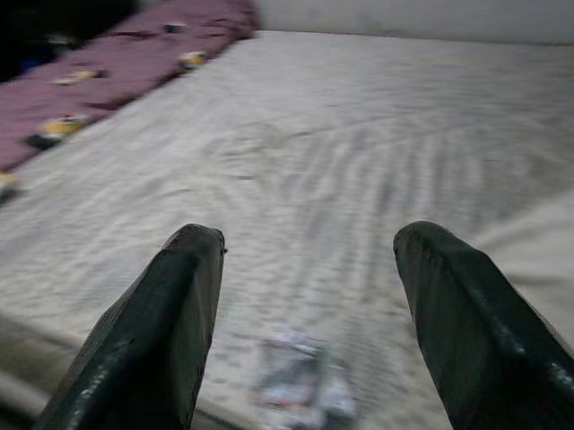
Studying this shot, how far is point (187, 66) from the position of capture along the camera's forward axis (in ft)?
3.488

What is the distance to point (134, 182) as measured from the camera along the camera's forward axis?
60.7 cm

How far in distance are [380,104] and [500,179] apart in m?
0.340

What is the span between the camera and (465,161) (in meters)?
0.617

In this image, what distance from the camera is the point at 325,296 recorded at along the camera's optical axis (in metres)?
0.403

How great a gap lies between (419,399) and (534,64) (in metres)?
1.045

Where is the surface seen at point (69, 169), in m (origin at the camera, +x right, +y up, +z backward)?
(-0.388, 0.078, -0.656)

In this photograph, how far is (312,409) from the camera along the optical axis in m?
0.303

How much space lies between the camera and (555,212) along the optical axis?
0.995 feet

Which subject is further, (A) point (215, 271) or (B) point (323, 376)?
(B) point (323, 376)

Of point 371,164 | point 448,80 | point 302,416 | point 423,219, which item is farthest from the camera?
point 448,80

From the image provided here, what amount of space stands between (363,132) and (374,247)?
1.070 feet

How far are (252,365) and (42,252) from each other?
337 millimetres

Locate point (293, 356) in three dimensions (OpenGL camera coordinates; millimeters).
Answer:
(8, -136, -347)

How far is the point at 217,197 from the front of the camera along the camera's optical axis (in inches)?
22.15

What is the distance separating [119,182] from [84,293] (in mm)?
238

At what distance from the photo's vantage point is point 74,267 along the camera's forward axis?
45.9cm

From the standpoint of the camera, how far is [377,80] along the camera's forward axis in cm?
93.4

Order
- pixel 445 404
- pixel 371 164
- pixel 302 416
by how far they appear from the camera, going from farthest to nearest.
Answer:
pixel 371 164 > pixel 302 416 > pixel 445 404

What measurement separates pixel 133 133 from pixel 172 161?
0.577 feet

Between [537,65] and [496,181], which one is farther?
[537,65]

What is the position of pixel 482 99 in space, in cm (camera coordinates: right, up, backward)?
(45.3, 26.1, -83.5)

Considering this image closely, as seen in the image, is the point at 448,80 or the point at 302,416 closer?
the point at 302,416
